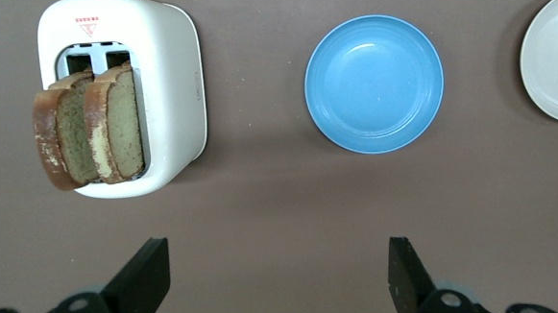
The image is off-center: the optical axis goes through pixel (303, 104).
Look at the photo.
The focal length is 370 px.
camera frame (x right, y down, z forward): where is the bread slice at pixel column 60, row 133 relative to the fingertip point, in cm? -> (-20.6, -3.6, 16.5)
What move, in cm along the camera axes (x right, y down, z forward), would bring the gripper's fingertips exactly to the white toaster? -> (-20.0, -13.8, 21.5)
